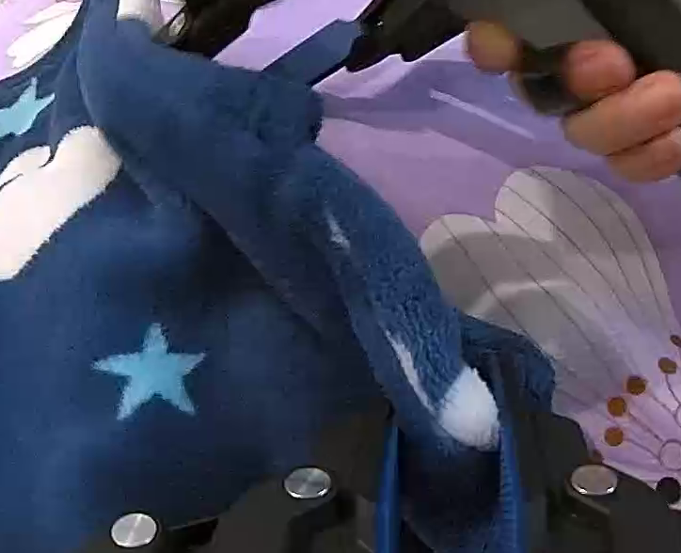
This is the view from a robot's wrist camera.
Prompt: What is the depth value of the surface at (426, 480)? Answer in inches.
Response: 3.7 in.

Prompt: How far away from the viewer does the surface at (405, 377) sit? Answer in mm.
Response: 96 mm.

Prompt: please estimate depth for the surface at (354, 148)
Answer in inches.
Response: 9.3 in.

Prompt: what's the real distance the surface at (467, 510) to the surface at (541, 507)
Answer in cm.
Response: 2.8 cm.

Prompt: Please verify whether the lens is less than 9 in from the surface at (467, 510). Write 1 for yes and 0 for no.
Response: 1

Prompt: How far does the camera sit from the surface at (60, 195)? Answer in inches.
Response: 6.7 in.

